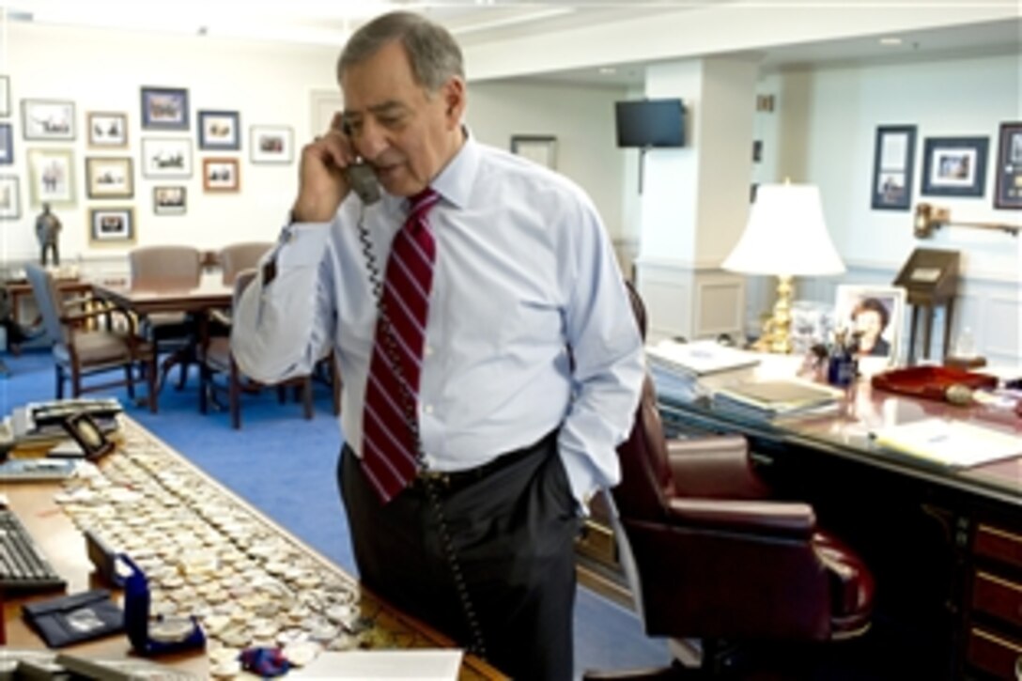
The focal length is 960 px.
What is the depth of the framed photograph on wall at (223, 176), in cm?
864.8
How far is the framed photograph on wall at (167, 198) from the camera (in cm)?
843.0
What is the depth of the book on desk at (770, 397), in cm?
269.1
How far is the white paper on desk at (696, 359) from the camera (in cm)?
305.1
